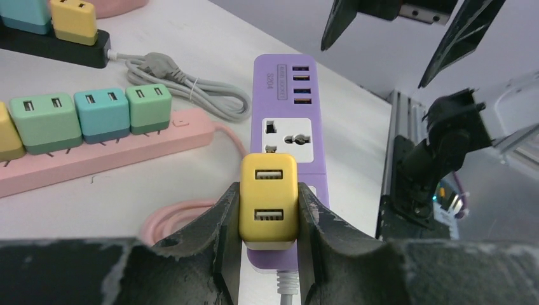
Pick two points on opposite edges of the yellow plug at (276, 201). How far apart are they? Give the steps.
Physical span ~ 2.5 cm
Edges: (239, 201), (297, 201)
Span in the image = 297 - 239 = 58 px
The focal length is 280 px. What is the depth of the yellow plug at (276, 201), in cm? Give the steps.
Distance = focal length * physical span / span in the image = 280 * 2.5 / 58 = 12.1 cm
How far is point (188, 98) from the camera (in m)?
0.39
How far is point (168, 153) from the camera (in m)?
0.32
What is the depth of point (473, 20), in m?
0.20
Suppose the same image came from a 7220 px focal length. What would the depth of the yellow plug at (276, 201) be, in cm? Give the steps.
Distance = focal length * physical span / span in the image = 7220 * 2.5 / 58 = 311.2 cm
